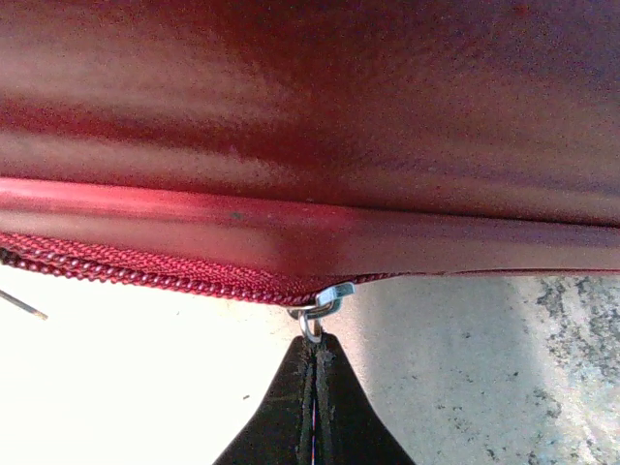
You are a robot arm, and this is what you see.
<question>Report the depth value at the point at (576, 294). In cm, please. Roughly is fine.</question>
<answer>around 24cm</answer>
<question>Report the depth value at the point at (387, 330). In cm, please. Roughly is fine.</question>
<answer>around 20cm</answer>
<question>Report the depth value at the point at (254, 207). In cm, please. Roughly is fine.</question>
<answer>around 9cm</answer>
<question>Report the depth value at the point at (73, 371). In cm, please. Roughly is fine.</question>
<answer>around 16cm</answer>
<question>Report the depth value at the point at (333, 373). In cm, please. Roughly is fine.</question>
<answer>around 7cm</answer>
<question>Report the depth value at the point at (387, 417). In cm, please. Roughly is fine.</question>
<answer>around 19cm</answer>
